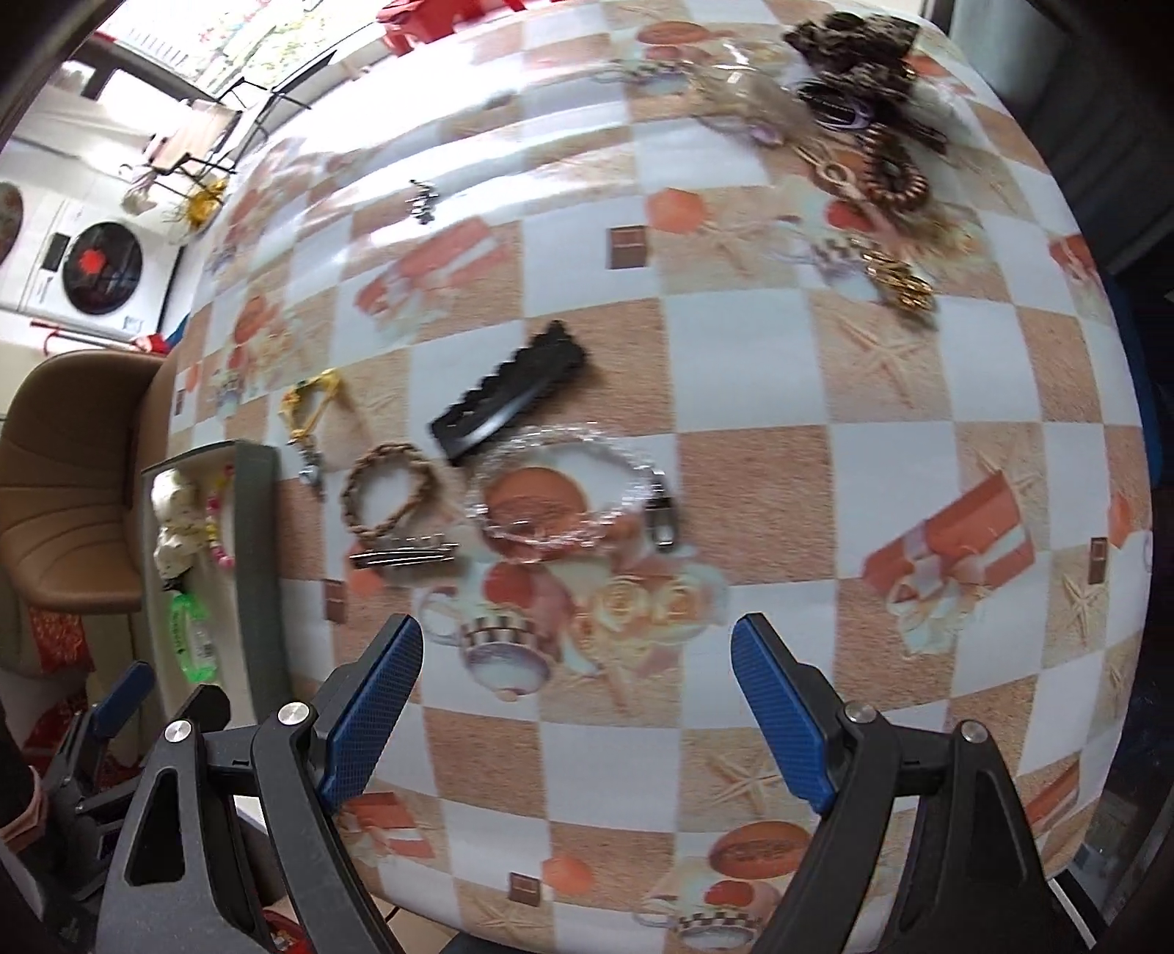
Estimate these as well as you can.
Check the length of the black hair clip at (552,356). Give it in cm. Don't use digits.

eight centimetres

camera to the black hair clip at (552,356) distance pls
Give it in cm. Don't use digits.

twenty centimetres

